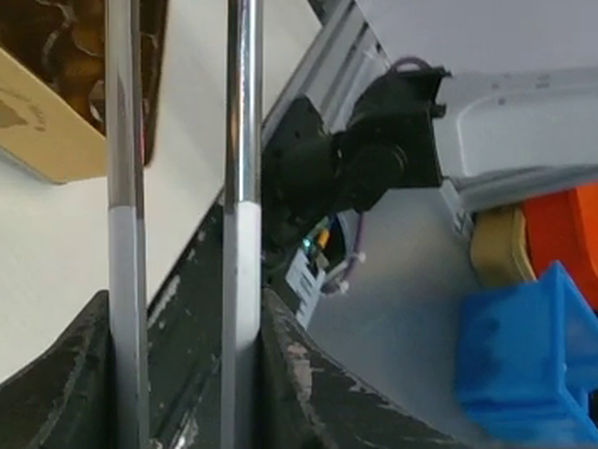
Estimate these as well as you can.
The camera is separated from the spot at [24, 362] by 36.7 centimetres.
Looking through the camera, the spot at [213, 401] is about 47.8 centimetres away.
The estimated depth of the spot at [382, 89] from the camera is 53.9 centimetres.
